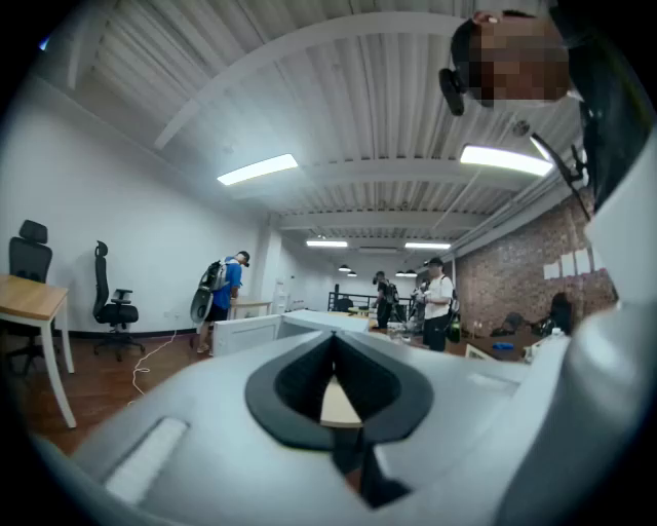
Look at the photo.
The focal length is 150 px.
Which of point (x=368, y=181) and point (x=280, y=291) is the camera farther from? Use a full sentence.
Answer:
Of point (x=368, y=181) and point (x=280, y=291), the camera is farther from point (x=280, y=291).
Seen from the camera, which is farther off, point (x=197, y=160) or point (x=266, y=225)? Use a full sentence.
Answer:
Depth comparison of point (x=197, y=160) and point (x=266, y=225): the farther is point (x=266, y=225).
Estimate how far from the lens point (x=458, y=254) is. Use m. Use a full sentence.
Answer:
The distance from the camera to point (x=458, y=254) is 3.98 metres.
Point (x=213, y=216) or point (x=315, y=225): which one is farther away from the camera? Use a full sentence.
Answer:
Depth comparison of point (x=213, y=216) and point (x=315, y=225): the farther is point (x=315, y=225).
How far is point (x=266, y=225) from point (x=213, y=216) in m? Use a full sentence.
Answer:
distance from point (x=266, y=225) to point (x=213, y=216) is roughly 1.47 metres
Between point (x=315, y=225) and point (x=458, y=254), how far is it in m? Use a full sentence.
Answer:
distance from point (x=458, y=254) to point (x=315, y=225) is roughly 4.38 metres
